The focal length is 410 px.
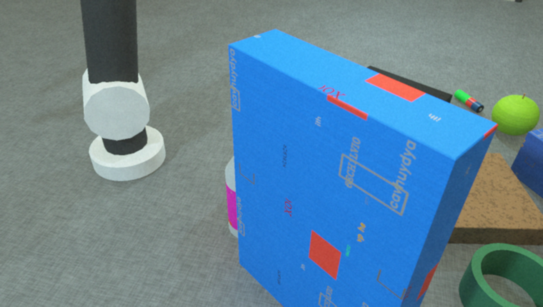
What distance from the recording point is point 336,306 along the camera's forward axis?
380 millimetres

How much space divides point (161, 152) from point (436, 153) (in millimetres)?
501

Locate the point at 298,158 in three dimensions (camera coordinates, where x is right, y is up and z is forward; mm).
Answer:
(22, -4, 329)

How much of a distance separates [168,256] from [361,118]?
35.8 cm

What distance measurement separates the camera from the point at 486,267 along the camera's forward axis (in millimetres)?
499

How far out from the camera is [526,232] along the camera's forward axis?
20.90 inches

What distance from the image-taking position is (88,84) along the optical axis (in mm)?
574

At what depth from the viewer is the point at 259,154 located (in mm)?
372

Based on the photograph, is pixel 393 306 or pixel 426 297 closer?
pixel 393 306

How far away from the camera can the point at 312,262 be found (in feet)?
1.248

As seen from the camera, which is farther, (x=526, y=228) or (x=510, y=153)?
(x=510, y=153)

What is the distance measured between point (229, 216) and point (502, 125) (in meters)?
0.517

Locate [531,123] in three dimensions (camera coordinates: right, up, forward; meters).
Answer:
(0.448, 0.052, 0.706)

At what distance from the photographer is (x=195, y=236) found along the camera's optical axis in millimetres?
549

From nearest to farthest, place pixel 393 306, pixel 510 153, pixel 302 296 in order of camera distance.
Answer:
pixel 393 306 → pixel 302 296 → pixel 510 153

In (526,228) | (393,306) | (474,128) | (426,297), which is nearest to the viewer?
(474,128)

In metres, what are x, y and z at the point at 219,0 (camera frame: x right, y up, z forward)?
(-0.165, 0.489, 1.314)

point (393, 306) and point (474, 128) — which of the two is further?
point (393, 306)

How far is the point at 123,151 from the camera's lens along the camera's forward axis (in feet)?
2.045

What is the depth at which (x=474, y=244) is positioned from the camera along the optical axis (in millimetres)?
547

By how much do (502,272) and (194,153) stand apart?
0.478 metres

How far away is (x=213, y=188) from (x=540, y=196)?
496mm

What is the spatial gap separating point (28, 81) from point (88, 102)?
0.442 meters
